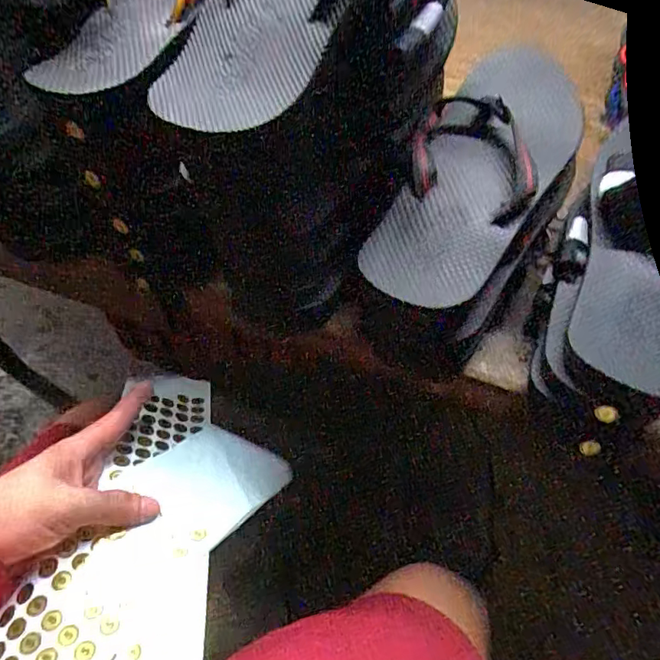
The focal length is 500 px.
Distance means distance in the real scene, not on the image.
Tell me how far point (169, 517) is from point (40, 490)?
0.085 meters

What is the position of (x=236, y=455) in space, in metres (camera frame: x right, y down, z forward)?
(-0.081, 0.108, 0.436)

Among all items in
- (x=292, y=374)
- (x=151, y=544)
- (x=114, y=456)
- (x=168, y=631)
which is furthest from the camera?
(x=292, y=374)

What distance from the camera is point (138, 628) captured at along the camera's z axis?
29.5cm

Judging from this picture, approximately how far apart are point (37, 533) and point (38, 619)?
4.8 cm

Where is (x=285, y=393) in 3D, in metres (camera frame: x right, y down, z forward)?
(-0.040, 0.057, 0.457)

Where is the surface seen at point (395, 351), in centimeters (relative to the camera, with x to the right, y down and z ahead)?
(5.6, 1.9, 43.2)

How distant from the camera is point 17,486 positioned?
0.305 metres

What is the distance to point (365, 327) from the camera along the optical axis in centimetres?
42.4

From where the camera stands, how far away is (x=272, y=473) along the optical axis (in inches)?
17.40

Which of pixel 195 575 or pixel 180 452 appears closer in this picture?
pixel 195 575

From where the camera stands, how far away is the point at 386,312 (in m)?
0.412

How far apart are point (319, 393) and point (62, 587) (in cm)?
23.5

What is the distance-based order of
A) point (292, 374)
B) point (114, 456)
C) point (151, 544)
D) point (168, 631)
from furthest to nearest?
point (292, 374) > point (114, 456) > point (151, 544) > point (168, 631)

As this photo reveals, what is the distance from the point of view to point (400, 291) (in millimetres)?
315

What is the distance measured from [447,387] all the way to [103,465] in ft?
0.917

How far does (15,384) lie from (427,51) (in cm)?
112.3

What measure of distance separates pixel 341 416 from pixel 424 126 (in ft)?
0.824

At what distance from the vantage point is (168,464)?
1.271 ft

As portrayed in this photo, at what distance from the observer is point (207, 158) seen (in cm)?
29.3

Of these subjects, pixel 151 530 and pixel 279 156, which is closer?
pixel 279 156

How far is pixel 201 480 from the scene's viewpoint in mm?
386

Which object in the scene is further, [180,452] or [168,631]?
[180,452]
